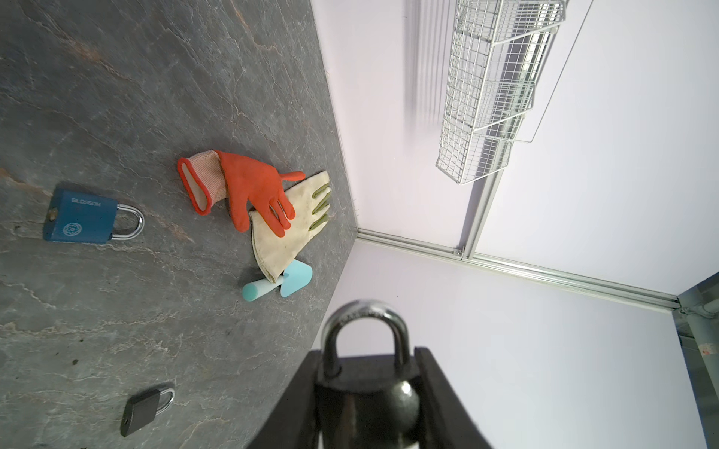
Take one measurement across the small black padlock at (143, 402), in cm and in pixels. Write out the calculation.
Actual span ≈ 3.5 cm
Edge pixels: (137, 392), (153, 419)
Span in pixels = √((153 − 137)² + (419 − 392)²) = 31 px
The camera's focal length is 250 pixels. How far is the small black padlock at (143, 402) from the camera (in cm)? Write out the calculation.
Depth = focal length × actual span ÷ span in pixels = 250 × 3.5 ÷ 31 = 28.2 cm
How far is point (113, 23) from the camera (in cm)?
20.9
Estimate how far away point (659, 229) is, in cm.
57.8
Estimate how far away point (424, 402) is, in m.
0.075
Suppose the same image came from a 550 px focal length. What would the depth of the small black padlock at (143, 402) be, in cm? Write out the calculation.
Depth = focal length × actual span ÷ span in pixels = 550 × 3.5 ÷ 31 = 62.1 cm
